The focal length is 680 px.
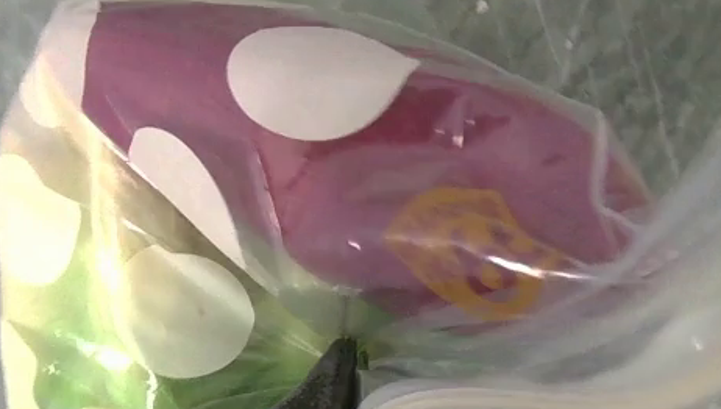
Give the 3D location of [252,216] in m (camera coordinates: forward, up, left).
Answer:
(0.137, -0.003, 0.022)

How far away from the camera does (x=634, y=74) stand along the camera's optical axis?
0.229 metres

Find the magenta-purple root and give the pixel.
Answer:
(404, 161)

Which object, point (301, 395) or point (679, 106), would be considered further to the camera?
point (679, 106)

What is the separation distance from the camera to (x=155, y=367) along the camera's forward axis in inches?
5.66

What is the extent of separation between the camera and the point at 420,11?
26.2cm

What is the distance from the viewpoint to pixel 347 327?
0.471 ft

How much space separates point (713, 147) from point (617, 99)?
3.6 centimetres

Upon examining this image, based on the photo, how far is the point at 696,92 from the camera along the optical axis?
8.67 inches

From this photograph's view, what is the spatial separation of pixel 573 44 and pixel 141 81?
0.158 meters

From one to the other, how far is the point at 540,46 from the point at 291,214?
0.478 ft

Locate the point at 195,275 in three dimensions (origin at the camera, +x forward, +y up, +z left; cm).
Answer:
(14.1, -1.5, 3.4)

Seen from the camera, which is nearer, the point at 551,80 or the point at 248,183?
the point at 248,183

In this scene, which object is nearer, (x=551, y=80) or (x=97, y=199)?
(x=97, y=199)

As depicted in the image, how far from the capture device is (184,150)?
0.136 metres

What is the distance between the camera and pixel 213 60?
134 mm

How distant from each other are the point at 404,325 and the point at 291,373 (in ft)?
0.089

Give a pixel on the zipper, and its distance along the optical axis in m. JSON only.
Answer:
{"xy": [707, 375], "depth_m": 0.217}

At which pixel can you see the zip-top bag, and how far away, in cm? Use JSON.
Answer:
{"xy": [202, 208], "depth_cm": 13.9}

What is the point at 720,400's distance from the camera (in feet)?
0.718
